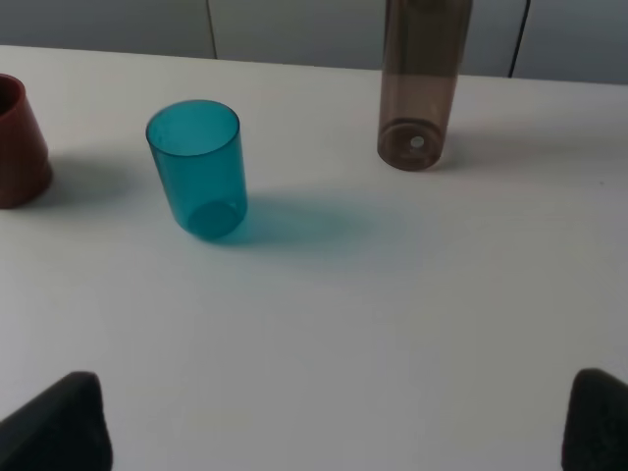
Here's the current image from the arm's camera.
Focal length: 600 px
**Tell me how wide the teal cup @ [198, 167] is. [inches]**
2.5 inches

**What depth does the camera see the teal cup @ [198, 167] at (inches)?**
17.5 inches

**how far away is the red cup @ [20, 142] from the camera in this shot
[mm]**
499 millimetres

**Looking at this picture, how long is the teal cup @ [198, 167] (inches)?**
4.5 inches

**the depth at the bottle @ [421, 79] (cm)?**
49.6 centimetres

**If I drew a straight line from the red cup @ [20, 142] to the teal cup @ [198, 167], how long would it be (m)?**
0.168 metres

